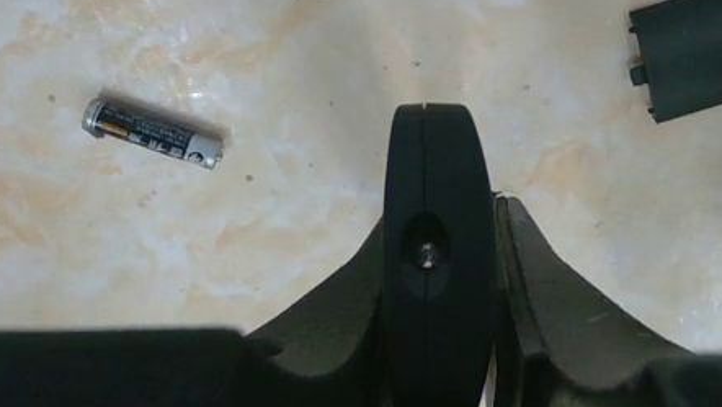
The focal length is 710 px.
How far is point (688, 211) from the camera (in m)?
0.251
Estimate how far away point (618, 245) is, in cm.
25.8
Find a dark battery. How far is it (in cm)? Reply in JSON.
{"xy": [113, 121], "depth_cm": 22.0}
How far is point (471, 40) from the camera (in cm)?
22.0
